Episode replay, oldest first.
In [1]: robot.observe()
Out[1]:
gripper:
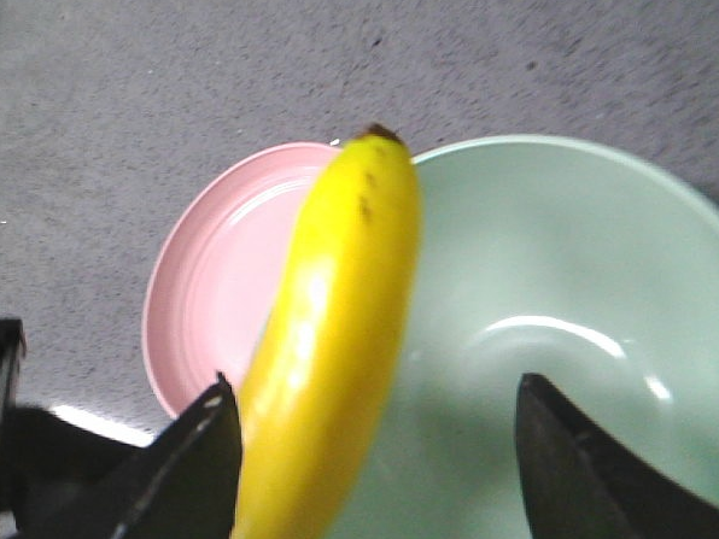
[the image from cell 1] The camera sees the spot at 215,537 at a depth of ten centimetres.
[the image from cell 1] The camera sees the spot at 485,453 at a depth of twenty-eight centimetres.
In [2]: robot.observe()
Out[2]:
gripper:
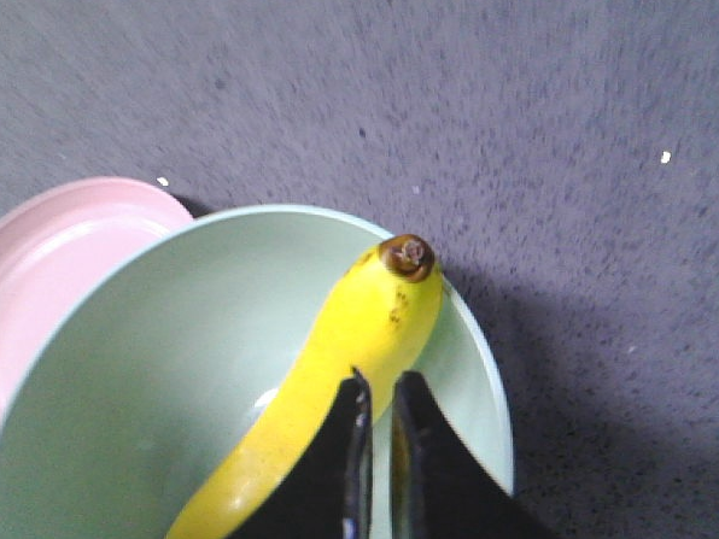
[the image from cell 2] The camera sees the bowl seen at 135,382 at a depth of twenty-eight centimetres.
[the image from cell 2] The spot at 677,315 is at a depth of twenty-eight centimetres.
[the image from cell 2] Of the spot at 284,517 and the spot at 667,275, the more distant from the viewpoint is the spot at 667,275.
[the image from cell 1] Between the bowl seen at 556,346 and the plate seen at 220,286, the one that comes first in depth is the bowl.
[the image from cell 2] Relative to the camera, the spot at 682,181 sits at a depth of thirty-one centimetres.
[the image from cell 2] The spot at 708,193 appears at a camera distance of thirty centimetres.
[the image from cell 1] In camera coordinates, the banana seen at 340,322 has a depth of fifteen centimetres.
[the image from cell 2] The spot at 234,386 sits twenty-nine centimetres from the camera.
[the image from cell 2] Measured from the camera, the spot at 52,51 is fifty-three centimetres away.
